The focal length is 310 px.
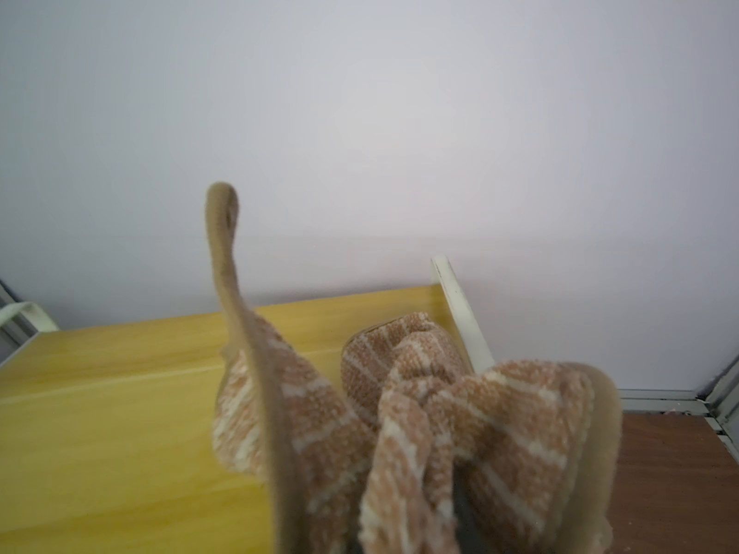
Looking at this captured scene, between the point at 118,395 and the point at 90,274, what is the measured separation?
41.3cm

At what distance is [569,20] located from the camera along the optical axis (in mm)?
269

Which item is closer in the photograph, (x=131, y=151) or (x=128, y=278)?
(x=131, y=151)

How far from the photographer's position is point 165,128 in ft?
1.230

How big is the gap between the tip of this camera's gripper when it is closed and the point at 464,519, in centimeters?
3.4

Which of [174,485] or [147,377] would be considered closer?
[174,485]

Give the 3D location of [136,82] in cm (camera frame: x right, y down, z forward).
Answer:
(-24.7, -19.4, 35.4)

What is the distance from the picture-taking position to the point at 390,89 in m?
0.320

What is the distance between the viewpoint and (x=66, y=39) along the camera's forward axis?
1.126ft

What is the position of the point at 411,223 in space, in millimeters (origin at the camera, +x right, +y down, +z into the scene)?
(55, -64, 393)

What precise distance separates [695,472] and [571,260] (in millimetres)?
371

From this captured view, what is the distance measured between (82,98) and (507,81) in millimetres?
460

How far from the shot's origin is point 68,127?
39.0cm

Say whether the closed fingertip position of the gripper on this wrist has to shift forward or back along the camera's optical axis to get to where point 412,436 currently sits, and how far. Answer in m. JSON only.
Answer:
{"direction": "back", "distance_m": 0.022}

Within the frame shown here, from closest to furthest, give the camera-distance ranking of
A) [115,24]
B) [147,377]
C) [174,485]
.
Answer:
[174,485], [147,377], [115,24]

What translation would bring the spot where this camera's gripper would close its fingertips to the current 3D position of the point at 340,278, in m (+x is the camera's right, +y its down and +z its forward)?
(-0.047, -0.048, 0.349)

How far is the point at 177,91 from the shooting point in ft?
1.158

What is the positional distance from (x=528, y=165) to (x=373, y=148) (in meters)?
0.177

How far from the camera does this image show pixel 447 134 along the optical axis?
1.095ft

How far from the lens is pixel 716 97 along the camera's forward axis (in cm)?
27.6

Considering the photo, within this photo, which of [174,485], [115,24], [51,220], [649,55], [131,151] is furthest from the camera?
[51,220]

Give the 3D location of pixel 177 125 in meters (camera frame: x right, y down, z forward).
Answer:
(-0.215, -0.160, 0.371)

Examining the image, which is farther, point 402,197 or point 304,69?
point 402,197

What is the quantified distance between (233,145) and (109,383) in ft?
0.881

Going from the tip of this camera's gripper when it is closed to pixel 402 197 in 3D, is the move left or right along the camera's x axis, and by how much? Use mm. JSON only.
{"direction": "right", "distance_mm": 33}

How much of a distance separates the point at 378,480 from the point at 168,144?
1.424ft

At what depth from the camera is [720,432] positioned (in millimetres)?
463
